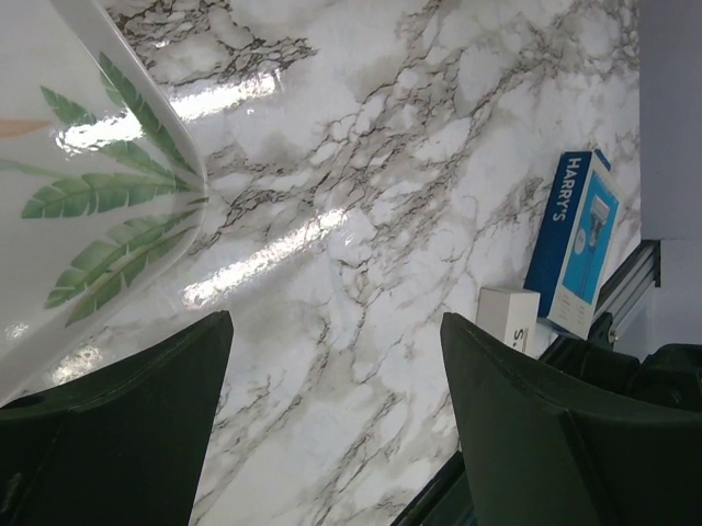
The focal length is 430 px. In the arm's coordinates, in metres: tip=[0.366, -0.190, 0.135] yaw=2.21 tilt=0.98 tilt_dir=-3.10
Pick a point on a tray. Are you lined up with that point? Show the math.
Tray: pixel (77, 252)
Going straight down, the gripper lands at: (206, 283)
Error right in the picture: about -0.061 m
Error up in the picture: about 0.020 m
Picture right, in the arm's axes = (cos(yaw), sin(yaw)) = (cos(2.21), sin(2.21)) = (-0.597, 0.803)
Picture up, in the arm's axes = (-sin(yaw), cos(yaw)) = (-0.803, -0.597)
Move = error right * picture right + error up * picture up = -0.061 * (-0.597, 0.803) + 0.020 * (-0.803, -0.597) = (0.020, -0.061) m
New position = tip + move = (0.366, -0.190) + (0.020, -0.061) = (0.386, -0.251) m
Distance to move = sqrt(0.020^2 + (-0.061)^2) = 0.064 m
Lined up (within 0.02 m)? 0.064 >= 0.02, so no
